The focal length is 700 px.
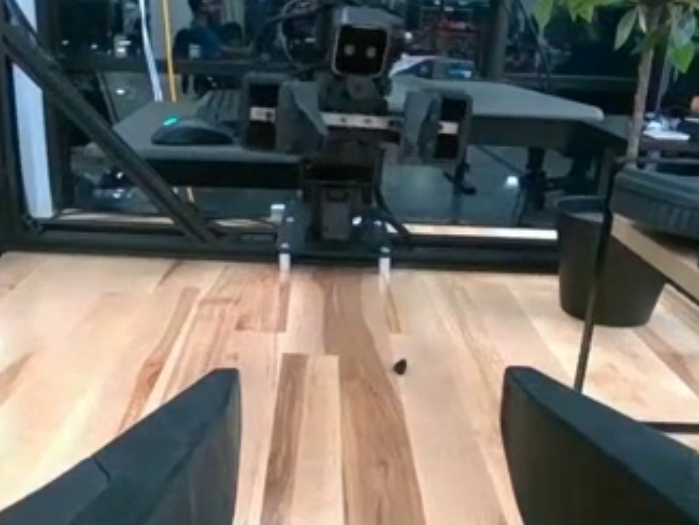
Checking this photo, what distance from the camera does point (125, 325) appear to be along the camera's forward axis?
581 mm

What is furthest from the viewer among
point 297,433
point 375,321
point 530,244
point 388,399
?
point 530,244

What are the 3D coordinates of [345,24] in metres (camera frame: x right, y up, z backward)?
(-0.004, 0.183, -0.543)

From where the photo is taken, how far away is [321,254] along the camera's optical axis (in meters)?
0.750

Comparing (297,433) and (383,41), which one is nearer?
(297,433)

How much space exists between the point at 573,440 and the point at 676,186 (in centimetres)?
30.9

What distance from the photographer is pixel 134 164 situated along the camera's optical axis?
2.361 ft

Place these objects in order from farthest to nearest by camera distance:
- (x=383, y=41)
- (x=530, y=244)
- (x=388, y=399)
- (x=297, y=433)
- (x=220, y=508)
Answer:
1. (x=530, y=244)
2. (x=383, y=41)
3. (x=388, y=399)
4. (x=297, y=433)
5. (x=220, y=508)

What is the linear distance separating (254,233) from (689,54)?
0.454 metres

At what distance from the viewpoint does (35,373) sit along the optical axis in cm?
49.3

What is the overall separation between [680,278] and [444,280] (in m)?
0.411

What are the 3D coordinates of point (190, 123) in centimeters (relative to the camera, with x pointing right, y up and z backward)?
(-24.3, 21.1, -106.0)

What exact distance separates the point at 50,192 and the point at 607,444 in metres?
0.807

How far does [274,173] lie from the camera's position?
1066 millimetres

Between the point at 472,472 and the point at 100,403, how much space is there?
24.6 centimetres

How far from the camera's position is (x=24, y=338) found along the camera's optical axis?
0.546 meters

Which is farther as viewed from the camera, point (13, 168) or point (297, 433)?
point (13, 168)

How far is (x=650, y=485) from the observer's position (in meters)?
0.070

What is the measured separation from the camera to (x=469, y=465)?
1.392ft

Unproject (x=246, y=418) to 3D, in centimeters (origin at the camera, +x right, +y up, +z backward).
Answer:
(-6.8, -10.3, -45.7)

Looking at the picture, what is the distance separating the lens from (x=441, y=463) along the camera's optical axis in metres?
0.425

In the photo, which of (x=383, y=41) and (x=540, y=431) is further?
(x=383, y=41)

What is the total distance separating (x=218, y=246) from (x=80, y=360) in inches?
10.27
